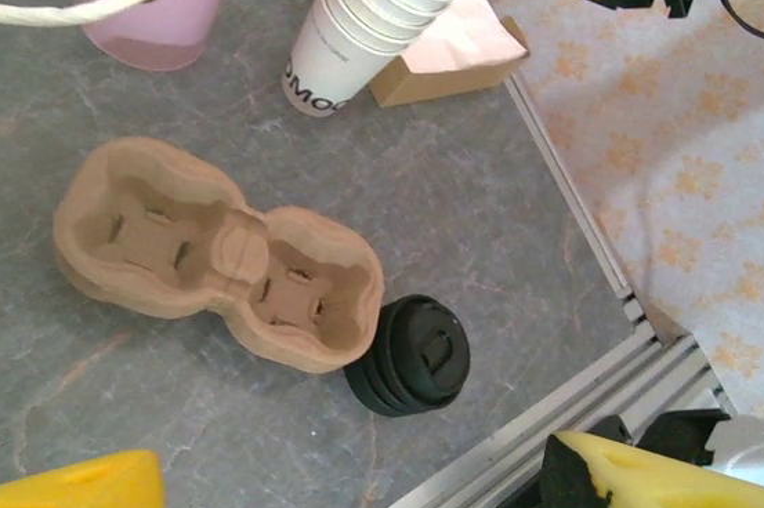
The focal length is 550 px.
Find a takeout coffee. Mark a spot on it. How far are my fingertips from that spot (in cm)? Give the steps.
Where the fingertips would meet: pixel (351, 461), depth ≈ 9.4 cm
Takeout coffee: pixel (413, 354), depth ≈ 38.7 cm
Ahead = object depth − fingertip depth = 38.7 − 9.4 = 29.3 cm
Right of the fingertips ≈ 4.8 cm
Down from the fingertips ≈ 3.2 cm
Total distance = √(ahead² + right² + down²) = √(29.3² + 4.8² + 3.2²) = 29.9 cm
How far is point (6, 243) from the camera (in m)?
0.350
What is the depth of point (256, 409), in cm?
39.1
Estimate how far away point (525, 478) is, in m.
0.485
